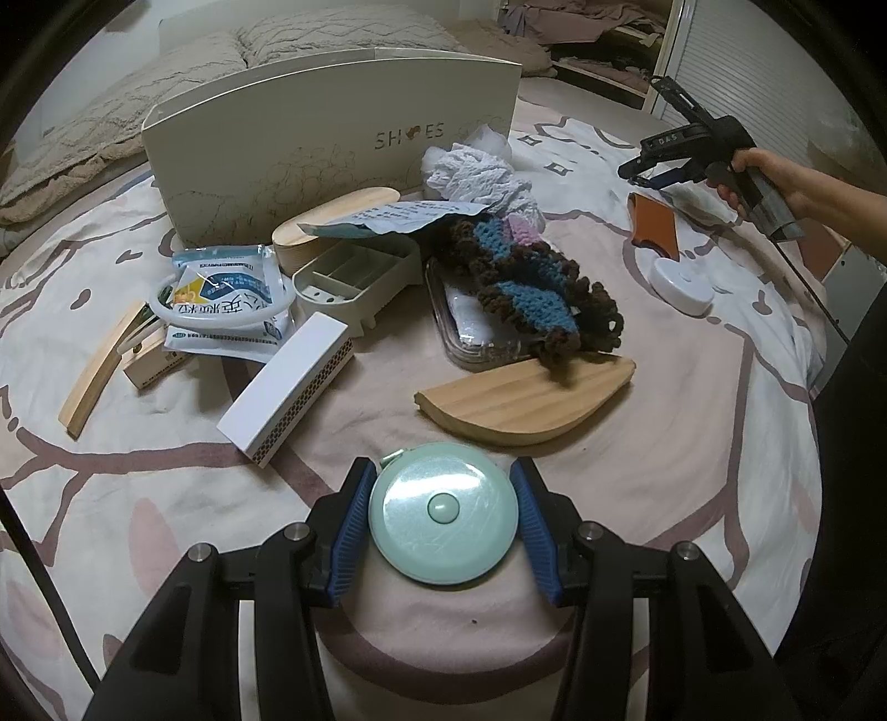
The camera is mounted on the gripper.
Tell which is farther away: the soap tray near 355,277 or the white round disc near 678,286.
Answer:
the white round disc
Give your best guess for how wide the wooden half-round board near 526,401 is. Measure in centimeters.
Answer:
roughly 3.3 cm
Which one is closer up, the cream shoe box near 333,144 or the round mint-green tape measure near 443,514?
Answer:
the round mint-green tape measure
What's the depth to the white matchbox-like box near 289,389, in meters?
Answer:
roughly 0.115 m
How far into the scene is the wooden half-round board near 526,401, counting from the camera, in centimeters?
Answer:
roughly 12.6 cm
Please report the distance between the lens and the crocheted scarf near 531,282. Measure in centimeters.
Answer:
roughly 13.2 cm
